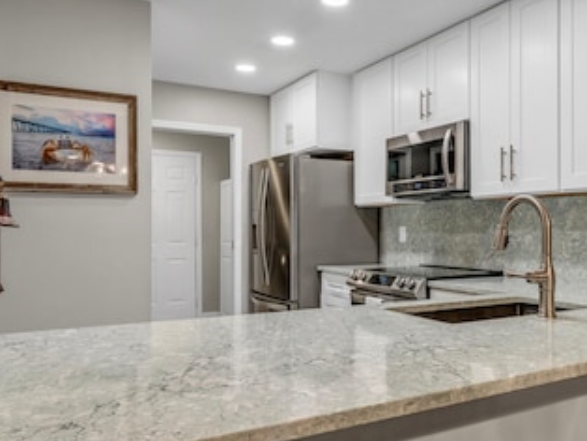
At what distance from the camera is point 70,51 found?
3126 millimetres

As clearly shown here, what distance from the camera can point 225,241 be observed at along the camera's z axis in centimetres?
637

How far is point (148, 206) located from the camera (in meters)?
3.32

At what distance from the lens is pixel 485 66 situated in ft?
10.3

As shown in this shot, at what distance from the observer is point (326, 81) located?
14.7ft

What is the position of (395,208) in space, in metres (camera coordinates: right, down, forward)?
(0.82, -0.10, 4.55)

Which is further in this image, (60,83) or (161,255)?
(161,255)

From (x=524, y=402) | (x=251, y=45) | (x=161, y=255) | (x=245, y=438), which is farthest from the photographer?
(x=161, y=255)

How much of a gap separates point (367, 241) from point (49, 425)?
3871 millimetres

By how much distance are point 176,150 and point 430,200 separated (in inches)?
153

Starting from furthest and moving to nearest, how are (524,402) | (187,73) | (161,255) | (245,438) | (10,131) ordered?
(161,255), (187,73), (10,131), (524,402), (245,438)

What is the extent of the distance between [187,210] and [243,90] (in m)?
2.13

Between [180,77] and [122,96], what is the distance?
5.42ft

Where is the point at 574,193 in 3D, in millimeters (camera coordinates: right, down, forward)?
(1359, -131, 2684)

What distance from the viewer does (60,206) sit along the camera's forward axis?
3.15 metres

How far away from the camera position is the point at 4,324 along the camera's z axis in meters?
3.01

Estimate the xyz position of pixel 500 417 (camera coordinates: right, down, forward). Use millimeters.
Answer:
(479, 455, 1303)

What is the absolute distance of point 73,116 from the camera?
3.14 m

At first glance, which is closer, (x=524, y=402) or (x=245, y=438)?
(x=245, y=438)

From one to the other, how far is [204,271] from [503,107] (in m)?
4.58

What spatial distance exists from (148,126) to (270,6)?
93 centimetres

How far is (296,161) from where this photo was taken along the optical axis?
4.39 m

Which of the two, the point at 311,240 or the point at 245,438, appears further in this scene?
the point at 311,240
